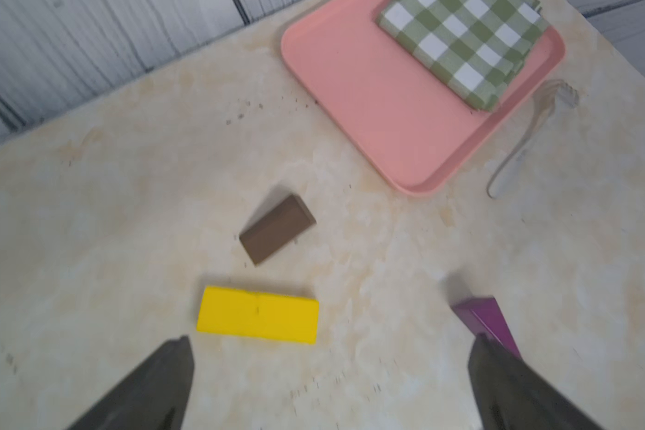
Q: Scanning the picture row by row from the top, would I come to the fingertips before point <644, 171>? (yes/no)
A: no
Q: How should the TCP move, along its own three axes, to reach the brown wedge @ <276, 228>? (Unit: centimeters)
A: 3.8 cm left, 6.5 cm down and 14.7 cm forward
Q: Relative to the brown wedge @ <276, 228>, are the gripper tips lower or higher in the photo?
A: lower
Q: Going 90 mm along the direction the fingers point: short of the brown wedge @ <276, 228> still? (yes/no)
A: yes
